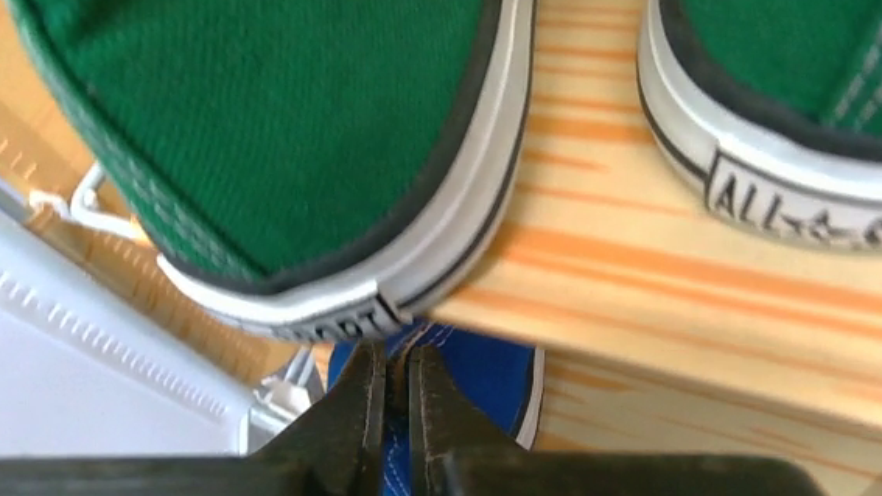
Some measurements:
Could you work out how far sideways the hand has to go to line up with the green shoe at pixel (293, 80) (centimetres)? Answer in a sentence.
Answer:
The side-to-side move that centers the gripper on the green shoe at pixel (293, 80) is 1.1 centimeters to the left.
